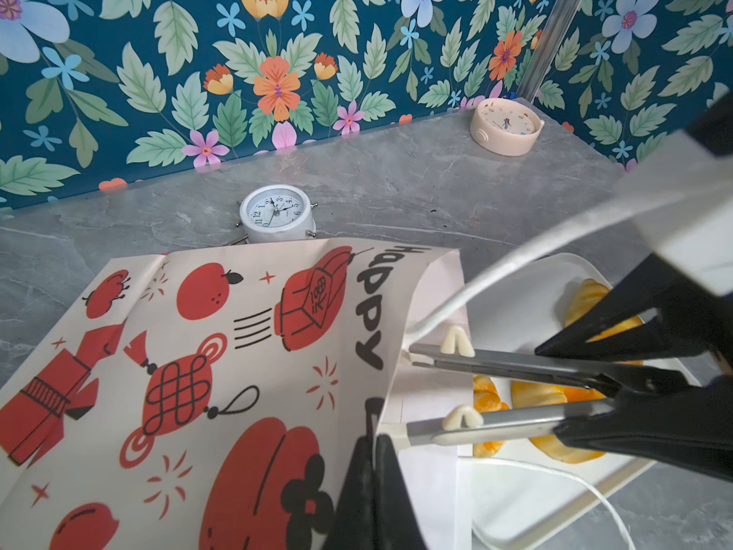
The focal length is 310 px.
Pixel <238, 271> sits 0.219 m from the camera.
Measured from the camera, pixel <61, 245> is 0.367 m away.
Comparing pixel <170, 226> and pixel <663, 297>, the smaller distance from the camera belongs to pixel <663, 297>.
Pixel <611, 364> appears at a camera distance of 0.154 m.
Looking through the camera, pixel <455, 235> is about 0.433 m away.
